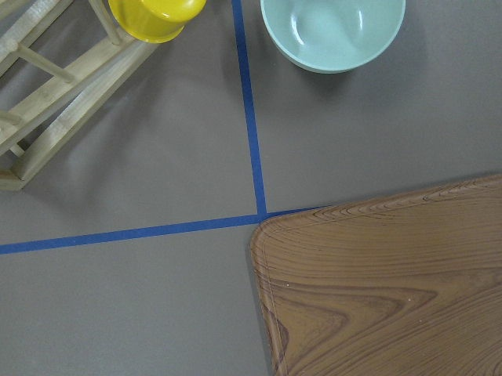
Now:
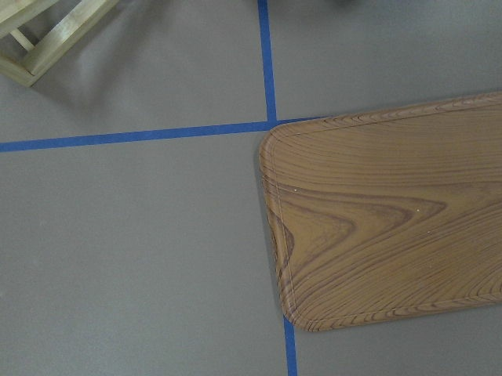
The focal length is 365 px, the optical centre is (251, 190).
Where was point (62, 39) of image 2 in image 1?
[51, 144]
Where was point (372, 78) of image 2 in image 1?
[359, 168]
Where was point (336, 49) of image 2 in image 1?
[322, 141]
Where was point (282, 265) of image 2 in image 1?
[278, 360]
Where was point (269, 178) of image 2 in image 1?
[261, 274]
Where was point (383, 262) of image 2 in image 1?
[377, 352]
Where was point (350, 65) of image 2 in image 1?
[336, 156]
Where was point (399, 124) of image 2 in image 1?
[387, 216]
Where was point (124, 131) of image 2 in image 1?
[115, 229]
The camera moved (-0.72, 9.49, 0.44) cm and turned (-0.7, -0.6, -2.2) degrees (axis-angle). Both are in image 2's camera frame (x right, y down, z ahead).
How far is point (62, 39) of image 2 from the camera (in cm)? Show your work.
Same point in image 1: (51, 144)
Lens distortion: small
Without the rotation = (51, 144) rotated by (0.7, 0.6, 2.2) degrees = (58, 132)
Shift in y = 132 - 39 = 93 px
Pixels from centre = 132 - 190 = -58 px
Depth = (focal length * move down - pixels from centre * move ahead) / shift = (365 * 9.49 - (-58) * 0.44) / 93 = (3463.85 - (-25.52)) / 93 = 3489.37 / 93 = 37.5 cm
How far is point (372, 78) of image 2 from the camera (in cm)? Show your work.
Same point in image 1: (359, 168)
Lens distortion: small
Without the rotation = (359, 168) rotated by (0.7, 0.6, 2.2) degrees = (364, 168)
Shift in y = 168 - 78 = 90 px
Pixels from centre = 168 - 190 = -22 px
Depth = (focal length * move down - pixels from centre * move ahead) / shift = (365 * 9.49 - (-22) * 0.44) / 90 = (3463.85 - (-9.68)) / 90 = 3473.53 / 90 = 38.6 cm
